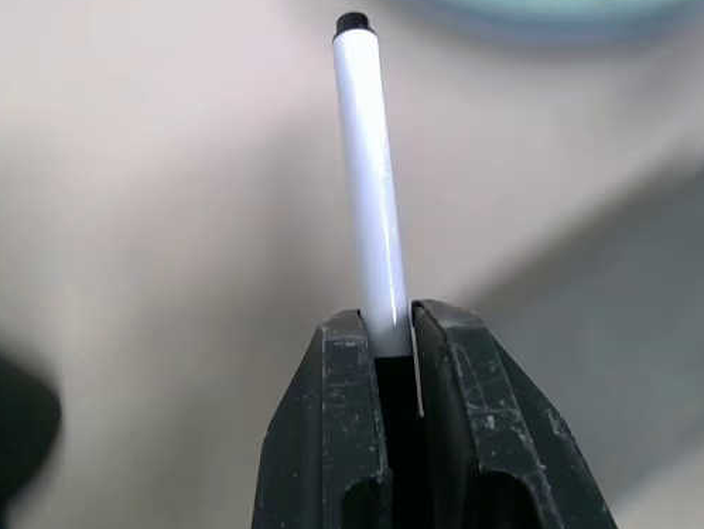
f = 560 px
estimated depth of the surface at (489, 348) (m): 0.077
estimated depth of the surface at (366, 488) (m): 0.060
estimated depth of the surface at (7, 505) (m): 0.176
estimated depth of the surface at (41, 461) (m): 0.179
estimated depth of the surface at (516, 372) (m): 0.073
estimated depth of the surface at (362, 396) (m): 0.070
